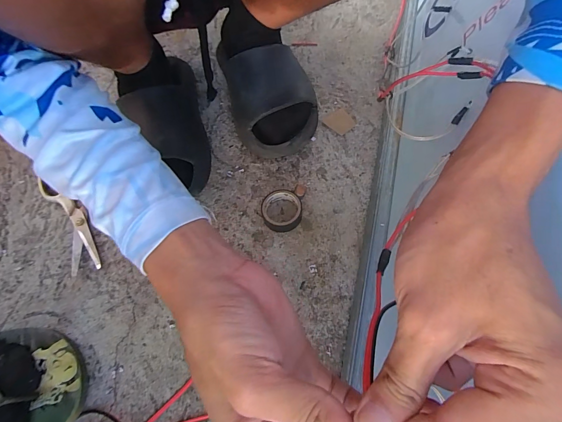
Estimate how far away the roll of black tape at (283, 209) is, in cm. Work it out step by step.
Edges: (281, 189), (281, 232)
Physical span ≈ 5.4 cm
Apparent span = 232 - 189 = 43 px
Focal length ≈ 320 px
Depth = focal length × physical span / apparent span = 320 × 5.4 / 43 = 40.2 cm
